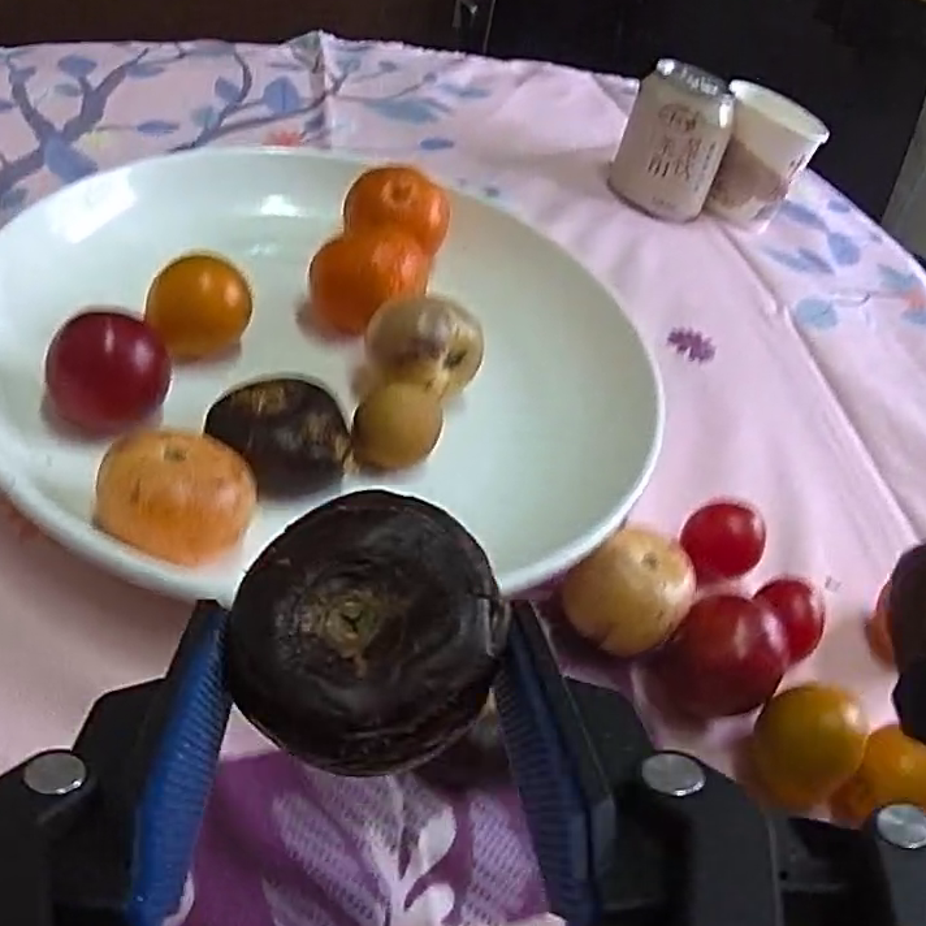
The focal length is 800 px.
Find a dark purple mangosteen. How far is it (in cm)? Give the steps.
Location: (364, 656)
Edge pixels: (277, 746), (461, 525)
Apparent size = sqrt((461 - 277)^2 + (746 - 525)^2) = 288 px
True size: about 4.2 cm
Depth = focal length * true size / apparent size = 800 * 4.2 / 288 = 11.7 cm
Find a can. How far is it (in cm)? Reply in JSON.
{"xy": [671, 155], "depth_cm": 44.3}
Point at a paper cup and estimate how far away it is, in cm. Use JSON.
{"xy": [769, 169], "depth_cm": 44.7}
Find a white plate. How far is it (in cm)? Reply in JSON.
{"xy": [554, 427], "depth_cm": 29.0}
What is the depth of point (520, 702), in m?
0.101
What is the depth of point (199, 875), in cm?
16.8
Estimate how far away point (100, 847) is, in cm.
7.0
